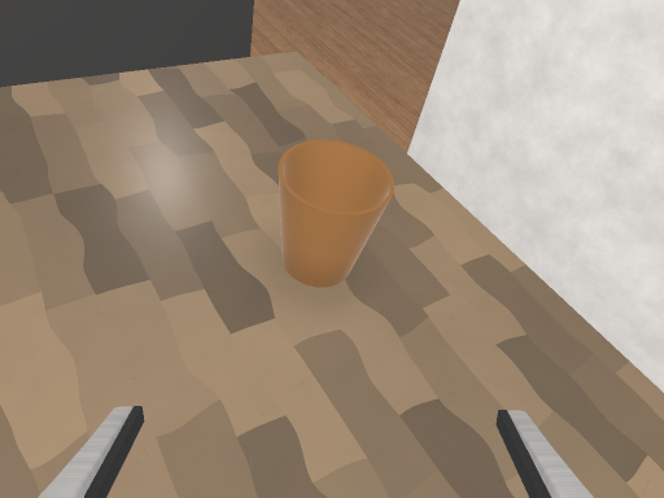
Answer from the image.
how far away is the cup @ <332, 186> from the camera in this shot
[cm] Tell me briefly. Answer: The cup @ <332, 186> lies at roughly 44.5 centimeters from the camera.
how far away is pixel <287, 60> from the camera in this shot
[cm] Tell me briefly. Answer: Pixel <287, 60> lies at roughly 70.9 centimeters from the camera.
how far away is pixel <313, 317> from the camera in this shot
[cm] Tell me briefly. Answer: Pixel <313, 317> lies at roughly 41.6 centimeters from the camera.
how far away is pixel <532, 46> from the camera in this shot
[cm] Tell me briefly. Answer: Pixel <532, 46> lies at roughly 77.9 centimeters from the camera.
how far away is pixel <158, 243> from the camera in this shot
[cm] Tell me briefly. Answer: Pixel <158, 243> lies at roughly 44.0 centimeters from the camera.
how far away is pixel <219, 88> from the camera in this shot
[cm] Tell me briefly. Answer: Pixel <219, 88> lies at roughly 62.7 centimeters from the camera.
